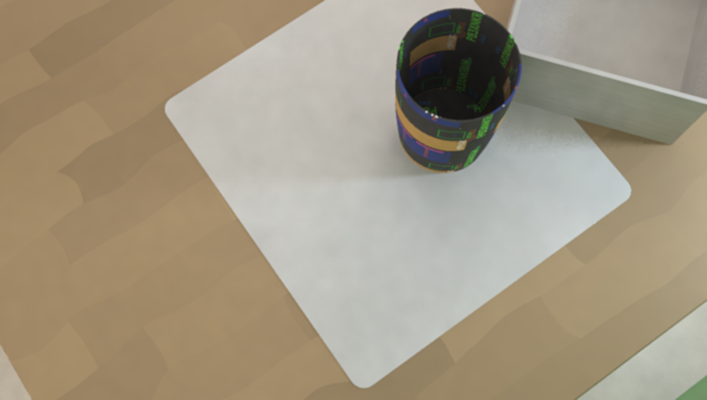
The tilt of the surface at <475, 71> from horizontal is 87°.
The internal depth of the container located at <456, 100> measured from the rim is 18.2 centimetres.
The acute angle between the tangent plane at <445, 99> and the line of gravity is 90°.
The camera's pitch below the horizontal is 74°.
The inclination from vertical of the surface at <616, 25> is 90°.
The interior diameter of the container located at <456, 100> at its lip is 12.4 centimetres.
